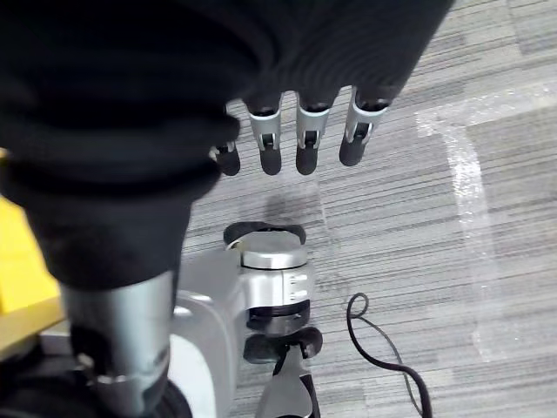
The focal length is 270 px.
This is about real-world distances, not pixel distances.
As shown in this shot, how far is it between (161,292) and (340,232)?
22.19 inches

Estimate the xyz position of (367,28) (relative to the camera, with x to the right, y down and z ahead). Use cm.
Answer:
(2.5, -4.6, 6.6)

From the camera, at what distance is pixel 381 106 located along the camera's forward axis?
0.124 metres

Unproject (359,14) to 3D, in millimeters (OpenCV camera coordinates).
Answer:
(21, -46, 61)

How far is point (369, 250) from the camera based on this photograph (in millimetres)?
598

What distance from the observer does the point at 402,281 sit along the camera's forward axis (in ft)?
1.942

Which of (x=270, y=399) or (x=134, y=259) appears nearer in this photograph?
(x=134, y=259)

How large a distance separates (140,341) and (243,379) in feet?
2.195

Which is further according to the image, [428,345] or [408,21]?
[428,345]

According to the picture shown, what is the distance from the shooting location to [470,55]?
21.98 inches

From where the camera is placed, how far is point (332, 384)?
62.3cm

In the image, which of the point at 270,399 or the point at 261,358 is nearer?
the point at 270,399

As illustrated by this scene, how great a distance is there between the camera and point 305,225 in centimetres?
61.3

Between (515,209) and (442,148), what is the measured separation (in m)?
0.191

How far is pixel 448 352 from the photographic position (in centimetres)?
58.5

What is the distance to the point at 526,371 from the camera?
56.3cm

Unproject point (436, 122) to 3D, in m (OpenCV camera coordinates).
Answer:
(0.355, -0.206, 0.575)

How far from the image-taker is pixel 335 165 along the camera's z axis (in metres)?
0.602

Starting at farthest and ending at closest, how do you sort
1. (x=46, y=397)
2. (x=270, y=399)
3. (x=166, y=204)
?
(x=270, y=399), (x=46, y=397), (x=166, y=204)

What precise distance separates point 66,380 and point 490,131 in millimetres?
743

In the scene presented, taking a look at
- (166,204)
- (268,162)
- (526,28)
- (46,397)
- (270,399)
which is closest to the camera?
(166,204)

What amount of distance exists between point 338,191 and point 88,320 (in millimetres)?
578

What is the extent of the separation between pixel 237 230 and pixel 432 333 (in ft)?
1.548
